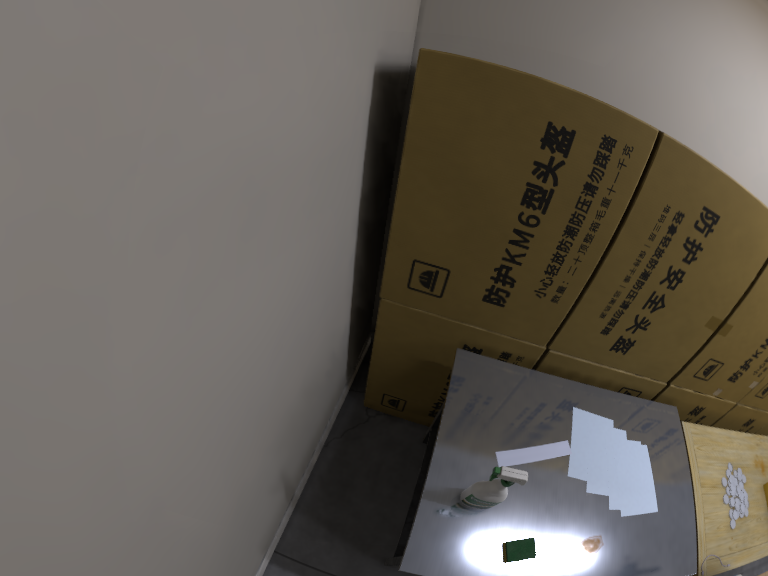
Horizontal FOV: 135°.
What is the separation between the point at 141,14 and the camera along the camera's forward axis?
167 millimetres

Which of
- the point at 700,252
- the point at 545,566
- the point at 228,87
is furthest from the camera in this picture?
the point at 700,252

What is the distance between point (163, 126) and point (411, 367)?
1.35 m

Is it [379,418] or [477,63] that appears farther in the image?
[379,418]

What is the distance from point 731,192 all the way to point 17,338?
146.7cm

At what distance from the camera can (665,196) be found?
66.7 cm

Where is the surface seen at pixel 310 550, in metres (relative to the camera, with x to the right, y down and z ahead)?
(-0.346, 1.236, 1.164)

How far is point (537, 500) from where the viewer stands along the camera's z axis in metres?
0.79

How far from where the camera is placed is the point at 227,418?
58.5cm

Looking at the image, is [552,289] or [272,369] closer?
[272,369]

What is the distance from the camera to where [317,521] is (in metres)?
1.28

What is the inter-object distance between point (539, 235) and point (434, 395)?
972 millimetres

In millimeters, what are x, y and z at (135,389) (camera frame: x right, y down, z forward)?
(-322, 131, 323)

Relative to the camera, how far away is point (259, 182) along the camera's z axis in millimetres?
490

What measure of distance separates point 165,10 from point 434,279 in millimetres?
1038

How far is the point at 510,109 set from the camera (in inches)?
27.86

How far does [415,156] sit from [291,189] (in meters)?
0.42

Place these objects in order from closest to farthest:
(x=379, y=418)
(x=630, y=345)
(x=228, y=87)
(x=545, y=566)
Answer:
(x=228, y=87), (x=545, y=566), (x=630, y=345), (x=379, y=418)

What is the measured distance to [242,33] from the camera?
1.006 ft

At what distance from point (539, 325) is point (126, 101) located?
1.25m

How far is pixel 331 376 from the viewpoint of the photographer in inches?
55.56

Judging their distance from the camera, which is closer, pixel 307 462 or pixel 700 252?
pixel 700 252

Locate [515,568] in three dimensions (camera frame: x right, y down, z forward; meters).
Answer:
(0.368, 0.785, 0.623)
